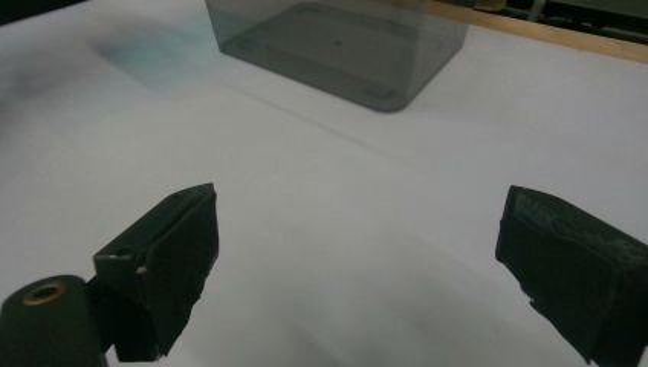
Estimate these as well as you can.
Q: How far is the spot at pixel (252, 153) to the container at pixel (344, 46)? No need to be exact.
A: 109 millimetres.
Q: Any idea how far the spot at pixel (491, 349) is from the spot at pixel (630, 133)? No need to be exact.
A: 214 millimetres.
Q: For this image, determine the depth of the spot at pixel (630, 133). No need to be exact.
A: 250 millimetres.
